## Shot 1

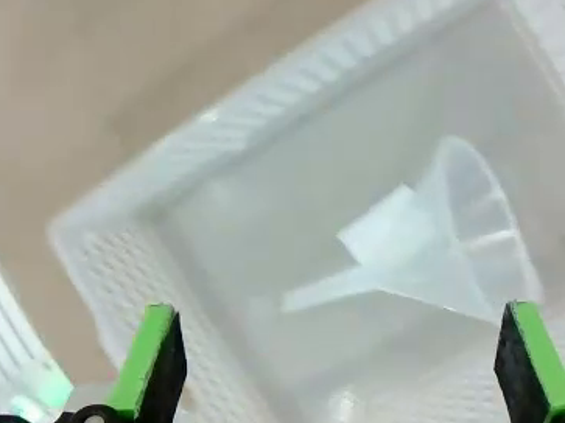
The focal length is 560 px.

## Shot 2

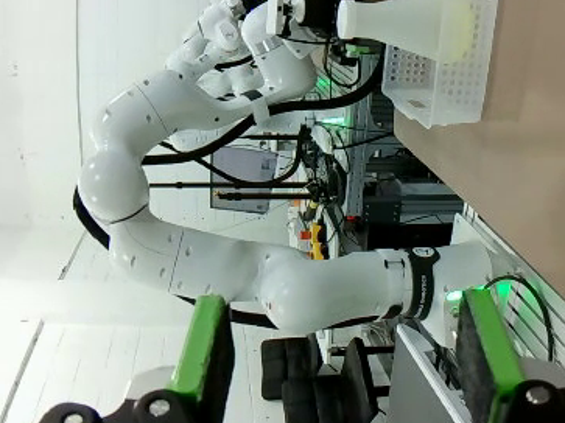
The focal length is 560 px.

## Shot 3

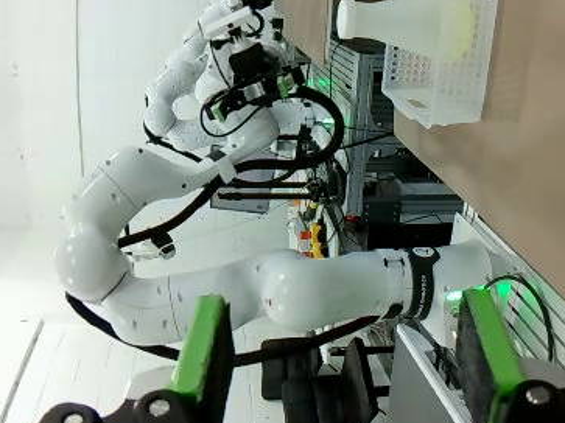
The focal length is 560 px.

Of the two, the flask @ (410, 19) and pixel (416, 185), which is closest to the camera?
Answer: flask @ (410, 19)
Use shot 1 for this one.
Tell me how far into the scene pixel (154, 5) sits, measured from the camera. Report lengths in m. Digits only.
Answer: 0.337
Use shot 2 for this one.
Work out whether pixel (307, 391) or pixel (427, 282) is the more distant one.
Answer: pixel (307, 391)
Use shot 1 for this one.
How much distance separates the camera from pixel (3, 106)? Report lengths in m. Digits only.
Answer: 0.377
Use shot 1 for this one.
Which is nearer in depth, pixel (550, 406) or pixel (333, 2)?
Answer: pixel (550, 406)
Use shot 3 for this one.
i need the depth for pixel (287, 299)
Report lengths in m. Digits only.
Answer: 0.831
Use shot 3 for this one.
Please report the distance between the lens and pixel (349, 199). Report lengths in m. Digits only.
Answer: 2.014
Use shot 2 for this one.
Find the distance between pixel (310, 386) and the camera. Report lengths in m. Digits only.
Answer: 2.935
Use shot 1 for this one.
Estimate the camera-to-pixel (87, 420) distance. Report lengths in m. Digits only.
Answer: 0.095
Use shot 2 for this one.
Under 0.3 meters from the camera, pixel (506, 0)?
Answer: no
